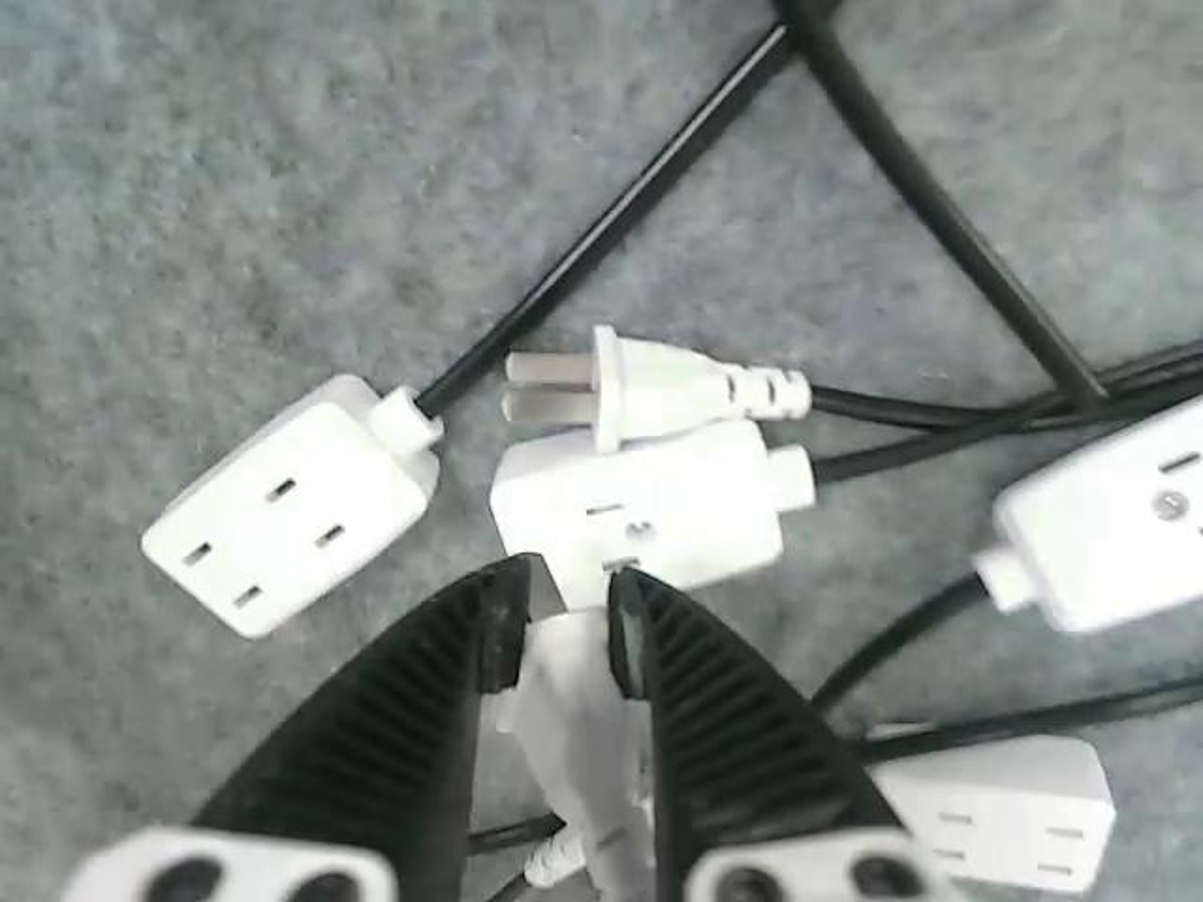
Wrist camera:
the white three-slot socket near x=292, y=497 range from camera - 149 millimeters
pixel of the white outlet socket - x=640, y=510
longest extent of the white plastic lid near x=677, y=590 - no white plastic lid in this image
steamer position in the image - not in the image
